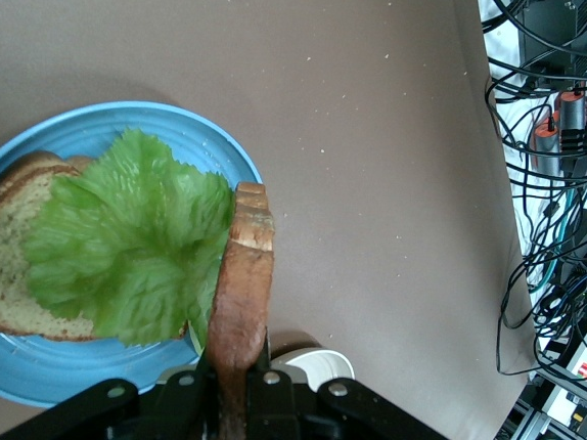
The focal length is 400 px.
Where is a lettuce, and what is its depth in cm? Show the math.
Pixel: (124, 245)
Edges: (104, 337), (148, 136)
Span in the image = √((148 - 104)² + (337 - 136)²) = 206 px
Physical span ≈ 11.7 cm
Depth = focal length × physical span / span in the image = 400 × 11.7 / 206 = 22.7 cm
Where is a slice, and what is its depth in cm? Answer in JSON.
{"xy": [1, 301], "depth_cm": 20.2}
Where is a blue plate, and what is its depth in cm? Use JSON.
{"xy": [33, 370], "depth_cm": 23.7}
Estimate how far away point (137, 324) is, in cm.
22.7
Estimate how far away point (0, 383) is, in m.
0.219
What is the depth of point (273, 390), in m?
0.111
